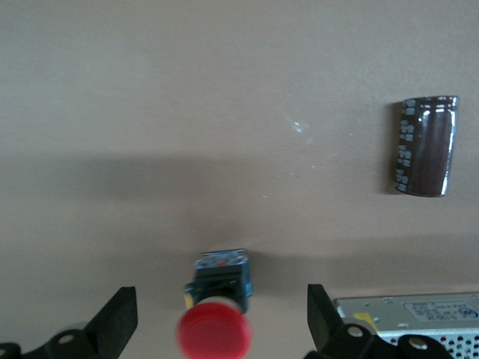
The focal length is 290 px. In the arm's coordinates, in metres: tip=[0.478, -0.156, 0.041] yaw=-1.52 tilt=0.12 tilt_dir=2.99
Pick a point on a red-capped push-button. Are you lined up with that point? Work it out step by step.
Red-capped push-button: at (215, 314)
Spot straight below the gripper: (223, 292)
Error right in the picture ≈ -0.002 m
Error up in the picture ≈ 0.001 m
Picture right, in the arm's axes = (cos(yaw), sin(yaw)) = (cos(-1.52), sin(-1.52)) = (0.051, -0.999)
Picture up, in the arm's axes = (-sin(yaw), cos(yaw)) = (0.999, 0.051)
Move = error right × picture right + error up × picture up = -0.002 × (0.051, -0.999) + 0.001 × (0.999, 0.051) = (0.001, 0.002) m
New position = tip + move = (0.478, -0.156) + (0.001, 0.002) = (0.479, -0.154) m
Length of the move = √(0.001² + 0.002²) = 0.002 m
Lined up (within 0.02 m)? 0.002 < 0.02, so yes
